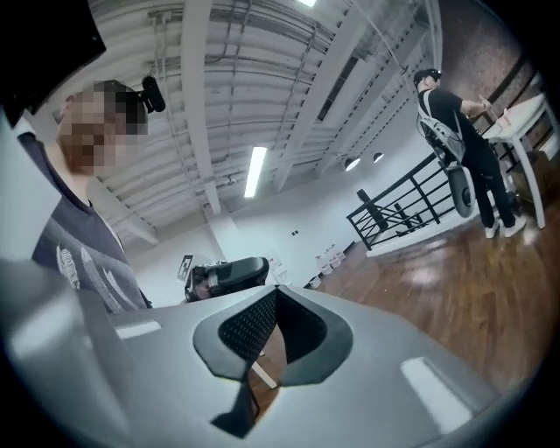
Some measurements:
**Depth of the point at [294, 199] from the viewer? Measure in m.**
The point at [294, 199] sits about 4.21 m away.

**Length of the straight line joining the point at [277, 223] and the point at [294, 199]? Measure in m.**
Approximately 1.05 m.

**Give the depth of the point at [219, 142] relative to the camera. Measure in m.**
Maybe 1.86 m.

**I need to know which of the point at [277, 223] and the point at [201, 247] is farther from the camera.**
The point at [277, 223] is more distant.

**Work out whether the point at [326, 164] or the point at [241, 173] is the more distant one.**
My answer is the point at [326, 164].

